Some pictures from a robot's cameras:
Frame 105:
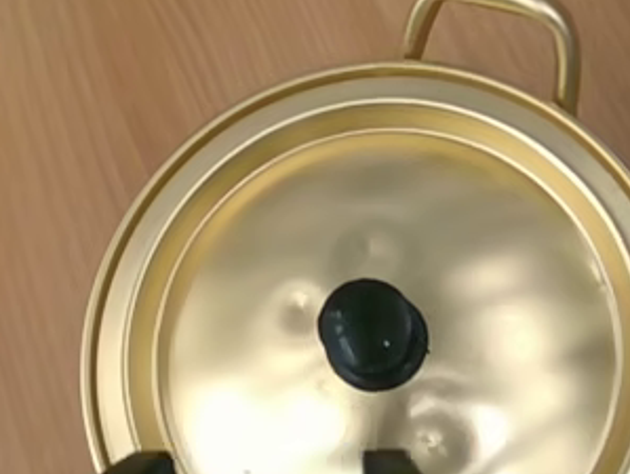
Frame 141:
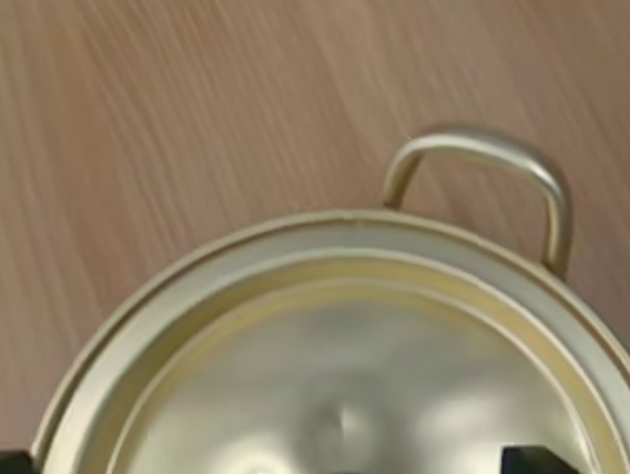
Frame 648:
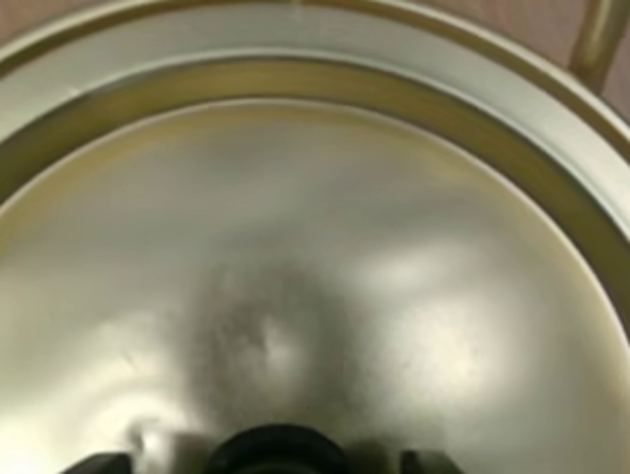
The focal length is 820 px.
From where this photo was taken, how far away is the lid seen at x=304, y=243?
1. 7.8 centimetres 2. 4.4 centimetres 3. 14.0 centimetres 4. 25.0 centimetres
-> 3. 14.0 centimetres
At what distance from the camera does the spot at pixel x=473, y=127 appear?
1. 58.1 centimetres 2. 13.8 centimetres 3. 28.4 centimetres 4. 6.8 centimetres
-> 2. 13.8 centimetres
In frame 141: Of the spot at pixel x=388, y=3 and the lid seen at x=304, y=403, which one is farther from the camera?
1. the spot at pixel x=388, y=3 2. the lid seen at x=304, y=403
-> 1. the spot at pixel x=388, y=3
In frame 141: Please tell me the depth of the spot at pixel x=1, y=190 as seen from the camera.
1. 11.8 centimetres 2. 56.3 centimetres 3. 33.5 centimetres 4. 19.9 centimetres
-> 3. 33.5 centimetres
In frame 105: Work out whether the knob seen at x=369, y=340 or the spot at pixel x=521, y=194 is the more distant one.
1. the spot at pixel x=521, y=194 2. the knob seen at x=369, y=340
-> 1. the spot at pixel x=521, y=194
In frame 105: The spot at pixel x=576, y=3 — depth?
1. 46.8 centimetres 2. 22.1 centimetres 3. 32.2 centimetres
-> 3. 32.2 centimetres
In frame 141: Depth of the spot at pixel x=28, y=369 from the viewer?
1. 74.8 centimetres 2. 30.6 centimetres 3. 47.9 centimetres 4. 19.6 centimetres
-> 2. 30.6 centimetres
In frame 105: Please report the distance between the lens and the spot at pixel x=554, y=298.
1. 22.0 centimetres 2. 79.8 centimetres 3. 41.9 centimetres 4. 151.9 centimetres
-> 1. 22.0 centimetres
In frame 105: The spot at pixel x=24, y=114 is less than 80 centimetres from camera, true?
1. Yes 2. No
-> 1. Yes
